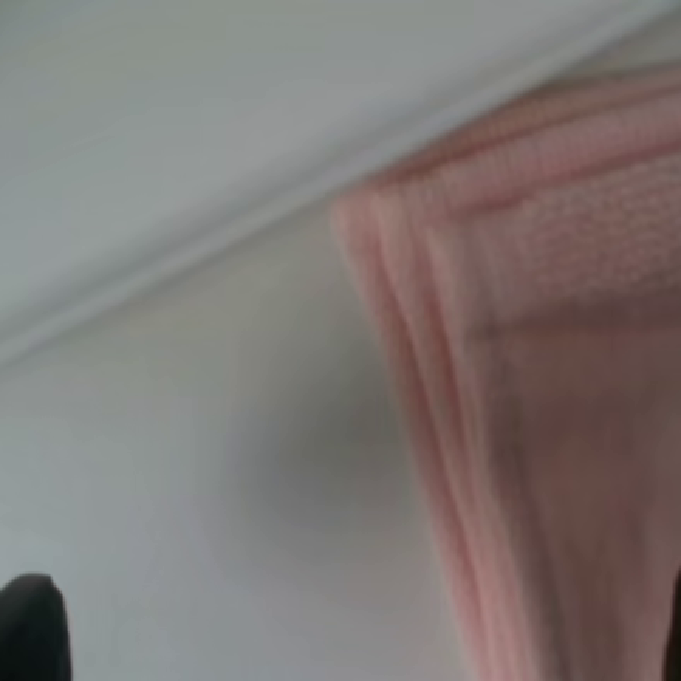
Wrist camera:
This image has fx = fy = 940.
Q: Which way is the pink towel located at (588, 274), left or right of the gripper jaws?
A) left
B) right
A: B
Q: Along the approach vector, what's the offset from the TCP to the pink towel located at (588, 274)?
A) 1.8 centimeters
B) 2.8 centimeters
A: B
